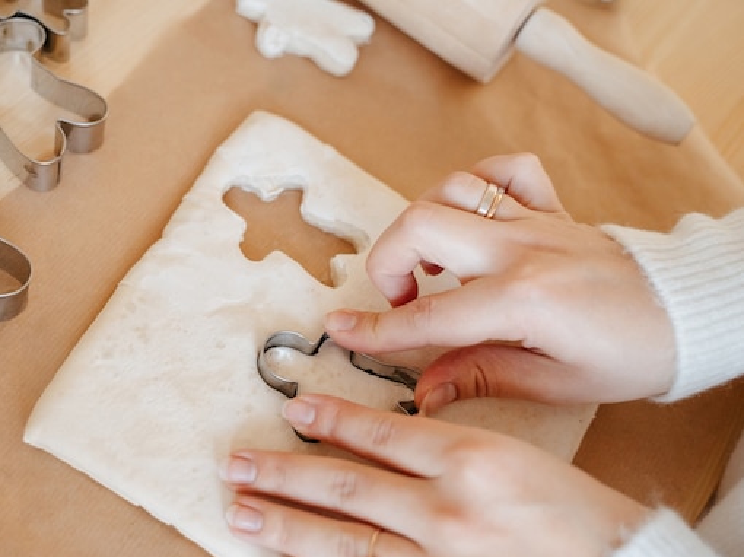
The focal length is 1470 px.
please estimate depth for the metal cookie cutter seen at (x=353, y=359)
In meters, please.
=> 0.588 m
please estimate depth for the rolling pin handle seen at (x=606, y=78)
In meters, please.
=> 0.665 m
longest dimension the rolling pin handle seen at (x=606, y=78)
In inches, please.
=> 3.5 in
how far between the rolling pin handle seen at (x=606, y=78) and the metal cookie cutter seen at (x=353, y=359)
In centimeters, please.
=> 18.8 cm
